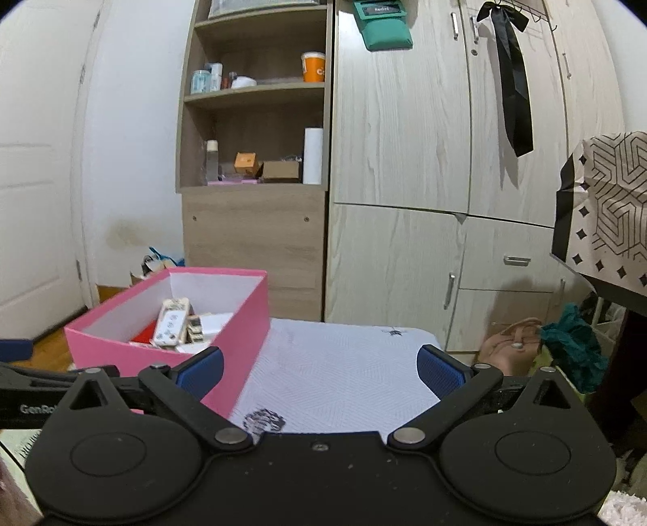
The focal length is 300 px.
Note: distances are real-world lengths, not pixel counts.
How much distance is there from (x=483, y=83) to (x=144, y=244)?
154.4 cm

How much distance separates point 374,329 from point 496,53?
88.7 centimetres

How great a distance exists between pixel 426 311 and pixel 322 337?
44.9 cm

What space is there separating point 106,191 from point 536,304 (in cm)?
195.8

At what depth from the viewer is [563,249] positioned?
411mm

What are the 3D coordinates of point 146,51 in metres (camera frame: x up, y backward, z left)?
(1.163, -0.998, 0.874)

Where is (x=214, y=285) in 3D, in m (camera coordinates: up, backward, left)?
(-0.007, -0.526, 0.188)

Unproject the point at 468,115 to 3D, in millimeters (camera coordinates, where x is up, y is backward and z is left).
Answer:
(461, -668, -418)

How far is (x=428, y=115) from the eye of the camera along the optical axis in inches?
26.95

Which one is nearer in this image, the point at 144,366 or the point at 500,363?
the point at 144,366

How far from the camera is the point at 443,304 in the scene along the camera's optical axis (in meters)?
0.832

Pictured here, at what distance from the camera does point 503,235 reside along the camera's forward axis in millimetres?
756

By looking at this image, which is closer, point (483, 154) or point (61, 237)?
point (483, 154)

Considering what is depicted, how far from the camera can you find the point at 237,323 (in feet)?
1.150

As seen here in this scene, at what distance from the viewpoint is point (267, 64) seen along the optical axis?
95.4 centimetres

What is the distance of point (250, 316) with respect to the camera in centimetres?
40.6

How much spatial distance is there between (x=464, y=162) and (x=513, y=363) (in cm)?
57.8

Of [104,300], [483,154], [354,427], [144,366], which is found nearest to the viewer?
[144,366]

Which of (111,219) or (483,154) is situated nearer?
(483,154)

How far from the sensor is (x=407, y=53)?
0.633 metres

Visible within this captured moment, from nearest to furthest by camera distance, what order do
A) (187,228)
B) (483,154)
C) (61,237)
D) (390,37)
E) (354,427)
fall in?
(354,427) < (390,37) < (483,154) < (187,228) < (61,237)

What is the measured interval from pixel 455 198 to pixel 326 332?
522mm

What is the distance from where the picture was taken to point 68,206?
112.8 centimetres
